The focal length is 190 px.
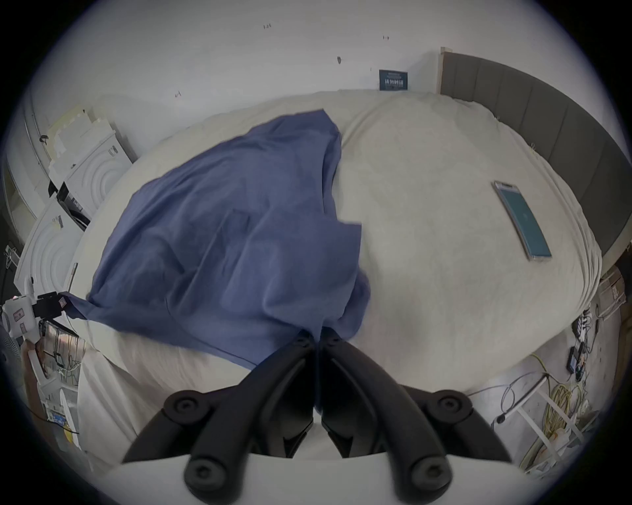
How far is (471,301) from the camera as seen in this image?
14.7 cm

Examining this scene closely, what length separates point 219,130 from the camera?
0.523 m

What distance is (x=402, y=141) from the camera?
0.985ft

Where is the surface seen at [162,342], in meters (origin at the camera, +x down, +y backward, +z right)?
(0.109, -0.158, -0.187)

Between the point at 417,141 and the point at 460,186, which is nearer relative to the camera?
the point at 460,186

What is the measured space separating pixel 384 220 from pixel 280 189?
145mm

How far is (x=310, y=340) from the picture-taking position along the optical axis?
9.3 centimetres

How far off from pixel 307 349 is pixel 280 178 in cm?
24.2

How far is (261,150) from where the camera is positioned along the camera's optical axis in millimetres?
322

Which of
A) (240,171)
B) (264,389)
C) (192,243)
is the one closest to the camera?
(264,389)

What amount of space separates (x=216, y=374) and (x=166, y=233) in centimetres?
22.2

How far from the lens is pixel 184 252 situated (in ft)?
0.711

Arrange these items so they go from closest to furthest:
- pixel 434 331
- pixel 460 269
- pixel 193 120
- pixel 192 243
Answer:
1. pixel 434 331
2. pixel 460 269
3. pixel 192 243
4. pixel 193 120

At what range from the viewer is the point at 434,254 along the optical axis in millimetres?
179

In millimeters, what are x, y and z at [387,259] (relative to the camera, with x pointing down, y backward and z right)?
(6, -183, 73)

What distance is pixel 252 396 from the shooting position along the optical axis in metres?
0.049

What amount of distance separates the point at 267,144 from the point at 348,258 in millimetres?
293

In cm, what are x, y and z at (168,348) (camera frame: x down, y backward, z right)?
(11.3, -15.5, -17.3)

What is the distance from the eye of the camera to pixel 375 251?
0.620 ft

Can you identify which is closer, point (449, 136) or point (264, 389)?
point (264, 389)

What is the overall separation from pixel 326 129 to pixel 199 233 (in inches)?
11.74

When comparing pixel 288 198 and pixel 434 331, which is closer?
pixel 434 331

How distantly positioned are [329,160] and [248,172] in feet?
0.451
